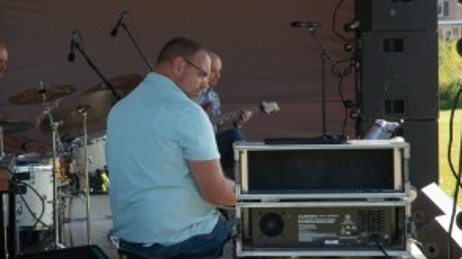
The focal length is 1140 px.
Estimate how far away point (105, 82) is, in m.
6.36
